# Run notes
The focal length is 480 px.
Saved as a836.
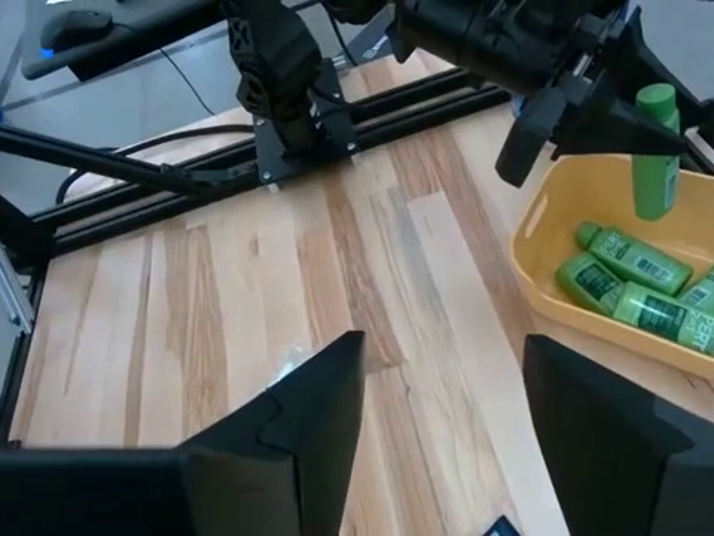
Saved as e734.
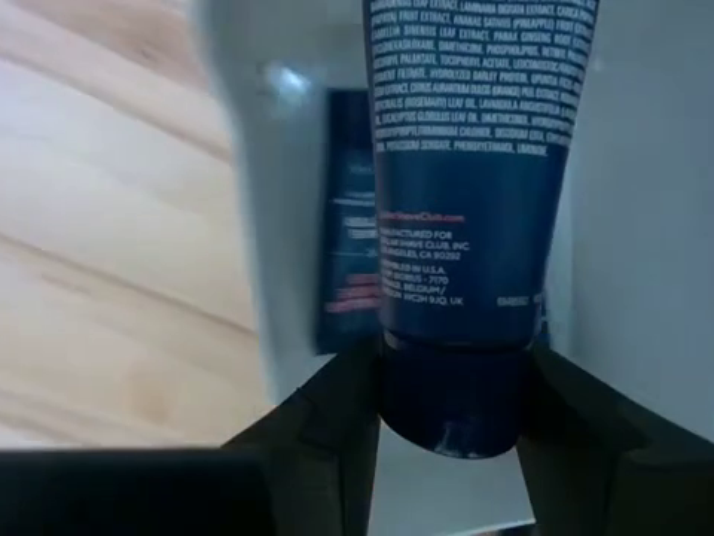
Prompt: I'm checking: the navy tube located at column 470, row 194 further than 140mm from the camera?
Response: no

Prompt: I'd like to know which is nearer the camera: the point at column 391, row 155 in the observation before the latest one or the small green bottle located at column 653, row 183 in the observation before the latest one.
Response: the small green bottle located at column 653, row 183 in the observation before the latest one

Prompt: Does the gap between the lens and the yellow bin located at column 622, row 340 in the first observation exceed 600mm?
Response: no

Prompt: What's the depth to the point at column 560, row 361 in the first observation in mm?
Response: ~86mm

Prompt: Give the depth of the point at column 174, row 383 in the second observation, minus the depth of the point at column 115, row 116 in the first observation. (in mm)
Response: -2317mm

